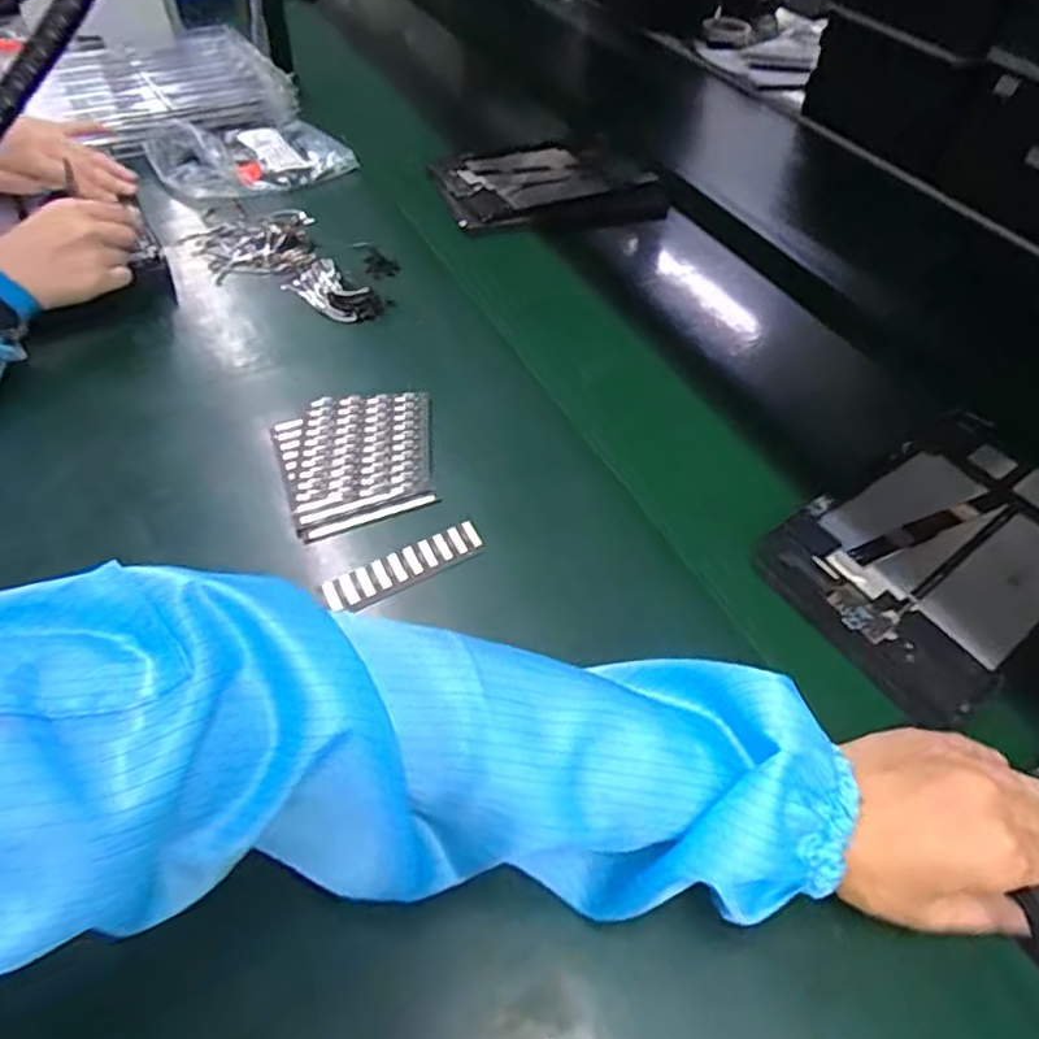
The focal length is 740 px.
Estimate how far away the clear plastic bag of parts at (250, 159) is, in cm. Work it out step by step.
Endpoints: (148, 165), (359, 163)
True size ≈ 23.4 cm
Size in the image = √((359 − 148)² + (165 − 163)²) = 211 px
Distance from the camera = focal length × true size / size in the image = 740 × 23.4 / 211 = 82.1 cm
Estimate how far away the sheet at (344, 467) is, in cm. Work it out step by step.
Endpoints: (274, 455), (431, 413)
True size ≈ 11.6 cm
Size in the image = √((431 − 274)² + (455 − 413)²) = 163 px
Distance from the camera = focal length × true size / size in the image = 740 × 11.6 / 163 = 52.7 cm
